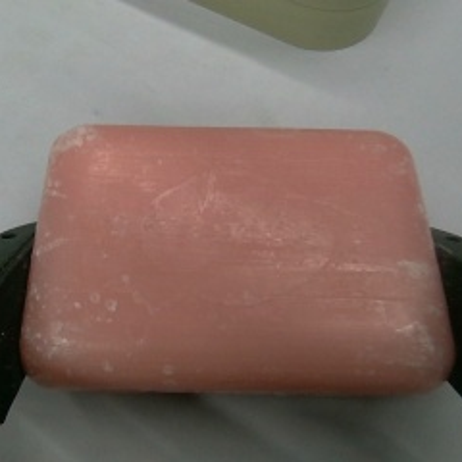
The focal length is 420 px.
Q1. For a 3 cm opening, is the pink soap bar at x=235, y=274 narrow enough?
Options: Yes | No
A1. No

